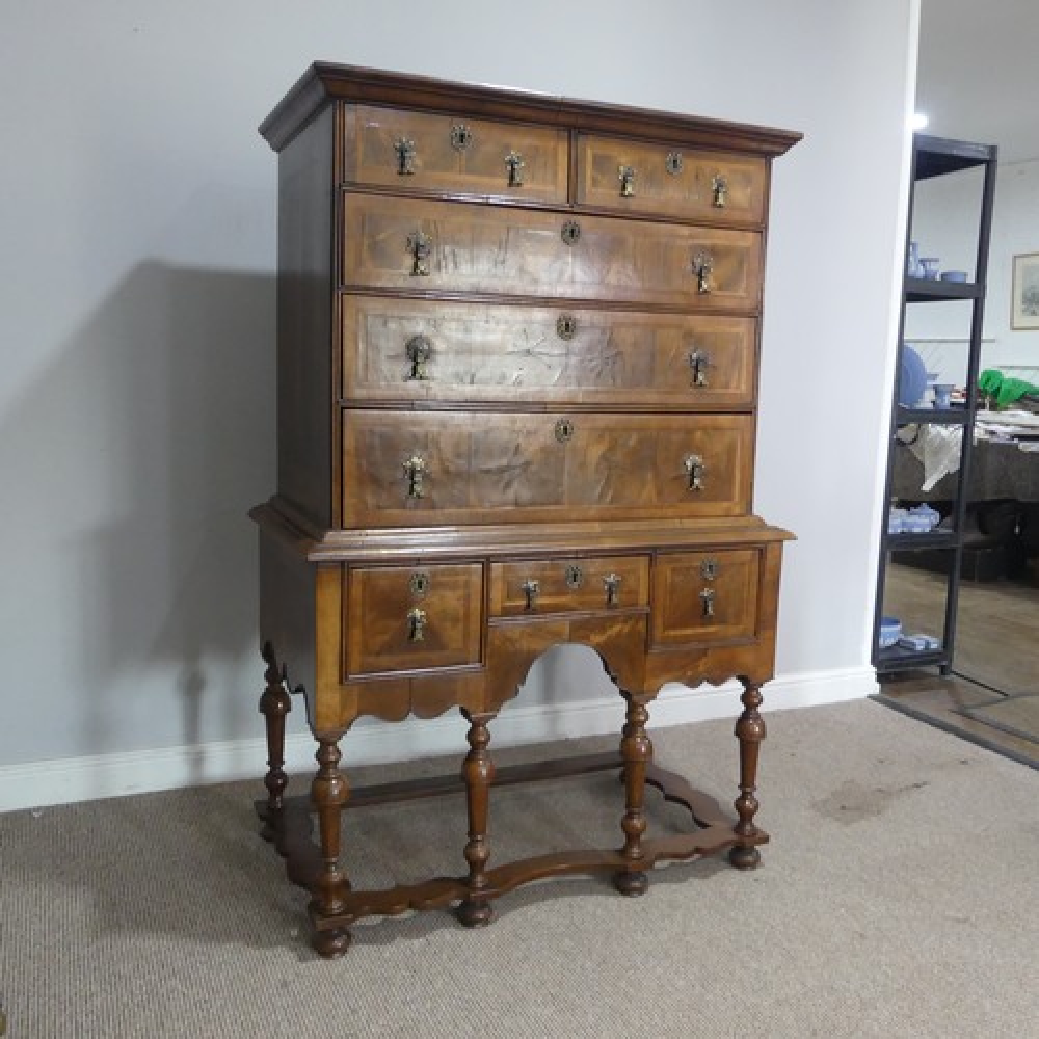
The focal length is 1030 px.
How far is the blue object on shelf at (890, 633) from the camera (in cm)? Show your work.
Edges: (888, 616), (888, 648)
Real size ≈ 10.6 cm
Size in the image = 648 - 616 = 32 px
Distance from the camera = focal length · real size / size in the image = 1030 · 10.6 / 32 = 341.2 cm
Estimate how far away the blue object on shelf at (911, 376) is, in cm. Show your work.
Edges: (911, 345), (907, 407)
Real size ≈ 20.3 cm
Size in the image = √((911 - 907)² + (407 - 345)²) = 62 px
Distance from the camera = focal length · real size / size in the image = 1030 · 20.3 / 62 = 337.2 cm
